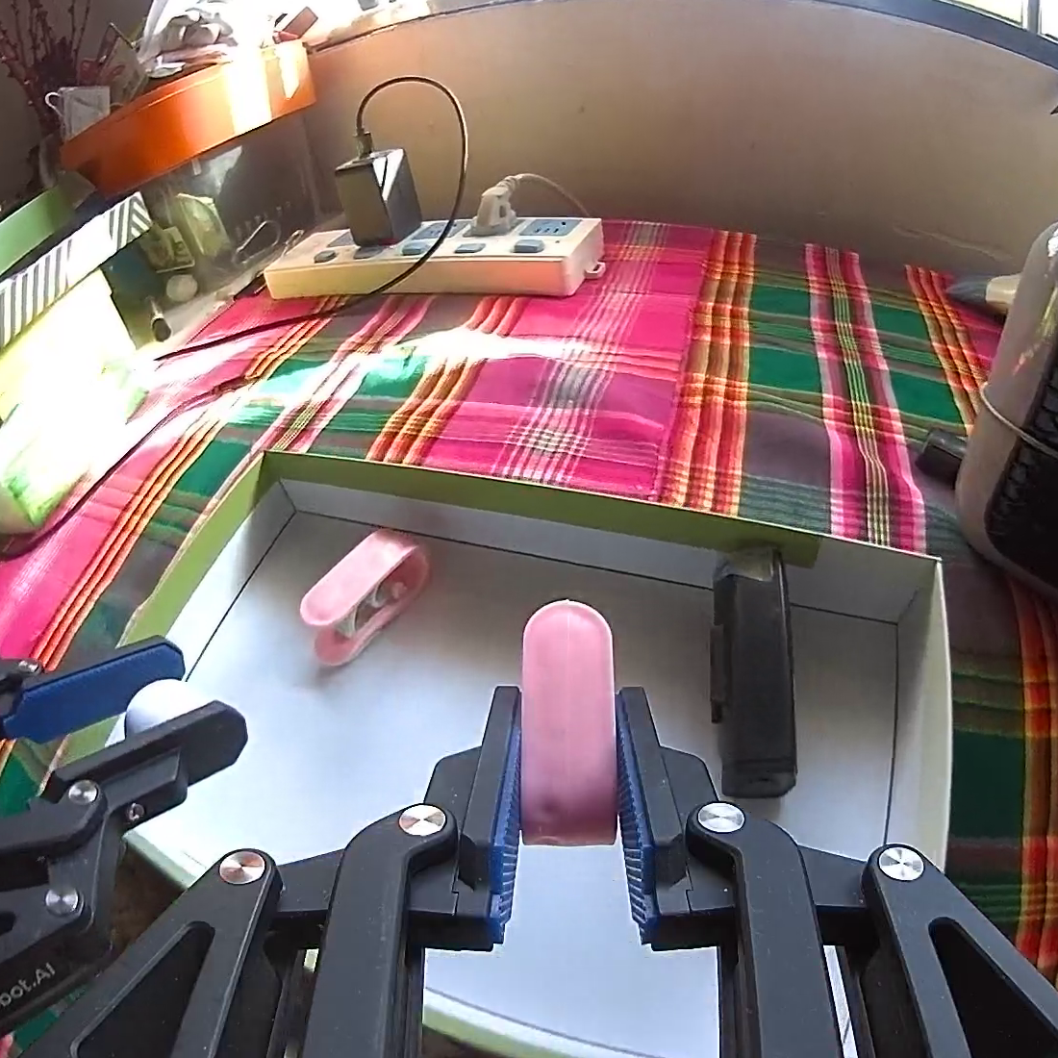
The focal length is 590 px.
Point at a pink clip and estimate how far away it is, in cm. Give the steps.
Position in the image: (382, 573)
Opposite edges: (334, 566), (388, 622)
Size in pixels = √((388 − 334)² + (622 − 566)²) = 78 px
Actual size ≈ 2.6 cm
Distance from the camera = focal length × actual size ÷ size in pixels = 590 × 2.6 ÷ 78 = 19.7 cm
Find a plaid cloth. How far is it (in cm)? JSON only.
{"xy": [767, 369], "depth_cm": 26.9}
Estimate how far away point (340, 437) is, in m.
0.264
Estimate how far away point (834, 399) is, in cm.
25.0
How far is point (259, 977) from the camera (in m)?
0.051
